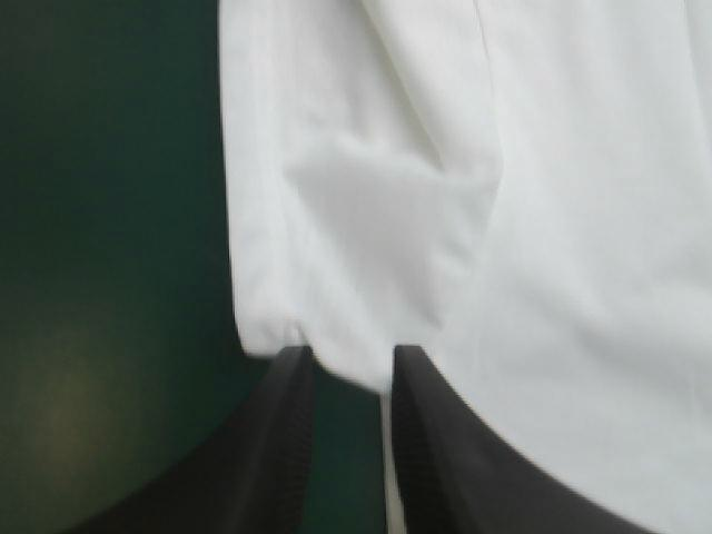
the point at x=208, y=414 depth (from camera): 20.2 centimetres
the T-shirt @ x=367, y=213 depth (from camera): 20.7 centimetres
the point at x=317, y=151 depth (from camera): 21.2 centimetres
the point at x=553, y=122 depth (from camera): 23.3 centimetres
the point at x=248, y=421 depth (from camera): 8.5 centimetres
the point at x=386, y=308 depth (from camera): 20.2 centimetres
